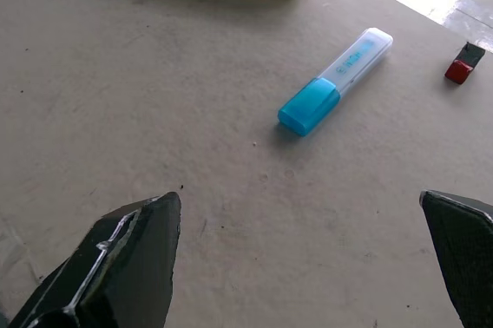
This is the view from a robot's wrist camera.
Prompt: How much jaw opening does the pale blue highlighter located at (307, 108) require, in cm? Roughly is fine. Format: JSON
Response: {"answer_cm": 2}

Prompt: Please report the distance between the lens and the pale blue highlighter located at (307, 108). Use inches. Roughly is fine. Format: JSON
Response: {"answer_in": 9}

